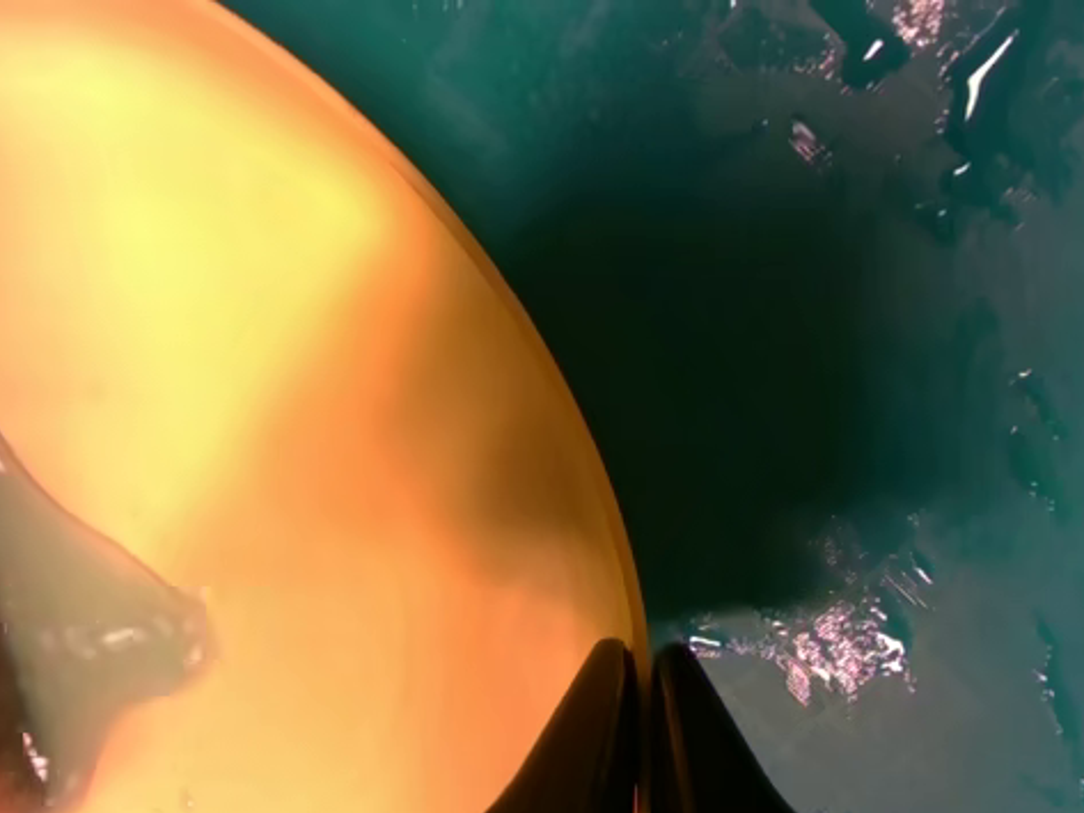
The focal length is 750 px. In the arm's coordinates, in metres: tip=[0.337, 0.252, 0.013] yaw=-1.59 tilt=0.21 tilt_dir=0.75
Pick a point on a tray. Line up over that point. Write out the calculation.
Tray: at (1059, 459)
Going straight down, the gripper lands at: (654, 617)
Offset right in the image ≈ 0.051 m
Offset up in the image ≈ 0.028 m
Image right, in the arm's axes = (cos(yaw), sin(yaw)) = (cos(-1.59), sin(-1.59)) = (-0.019, -1.000)
Image up, in the arm's axes = (-sin(yaw), cos(yaw)) = (1.000, -0.019)
Move = offset right × image right + offset up × image up = 0.051 × (-0.019, -1.000) + 0.028 × (1.000, -0.019) = (0.027, -0.052) m
New position = tip + move = (0.337, 0.252) + (0.027, -0.052) = (0.364, 0.200) m
Distance to move = √(0.027² + (-0.052)²) = 0.059 m
Lined up before moving (within 0.02 m)? 0.059 ≥ 0.02, so no
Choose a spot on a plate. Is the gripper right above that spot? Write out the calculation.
Plate: at (257, 344)
Going straight down, the gripper lands at: (654, 617)
Offset right in the image ≈ -0.058 m
Offset up in the image ≈ 0.039 m
Image right, in the arm's axes = (cos(yaw), sin(yaw)) = (cos(-1.59), sin(-1.59)) = (-0.019, -1.000)
Image up, in the arm's axes = (-sin(yaw), cos(yaw)) = (1.000, -0.019)
Move = offset right × image right + offset up × image up = -0.058 × (-0.019, -1.000) + 0.039 × (1.000, -0.019) = (0.040, 0.057) m
New position = tip + move = (0.337, 0.252) + (0.040, 0.057) = (0.377, 0.309) m
Distance to move = √(0.040² + 0.057²) = 0.070 m
Lined up (within 0.02 m)? 0.070 ≥ 0.02, so no
